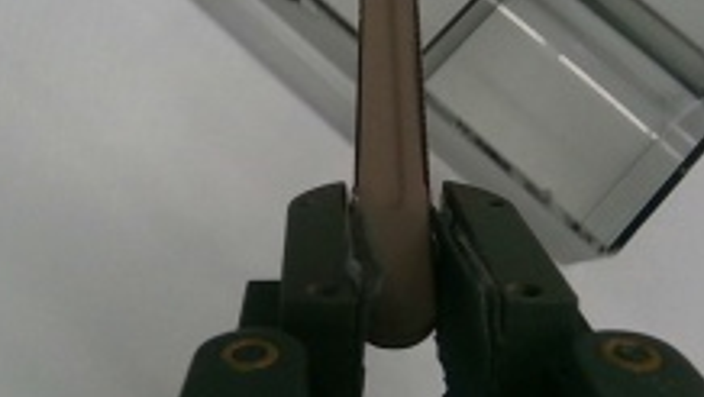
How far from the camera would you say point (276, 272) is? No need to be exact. 19 centimetres
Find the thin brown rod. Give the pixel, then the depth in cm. (389, 59), 10 centimetres
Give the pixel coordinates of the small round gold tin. This photo doesn't show any small round gold tin.
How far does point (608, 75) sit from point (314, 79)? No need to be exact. 8 centimetres
